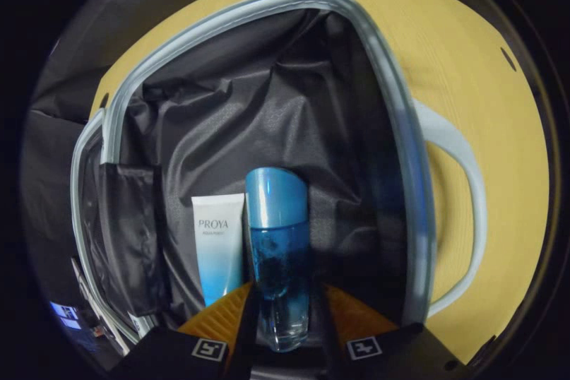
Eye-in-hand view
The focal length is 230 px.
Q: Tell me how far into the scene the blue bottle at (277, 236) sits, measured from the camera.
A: 12.6 centimetres
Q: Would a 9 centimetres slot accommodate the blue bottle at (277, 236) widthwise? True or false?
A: true
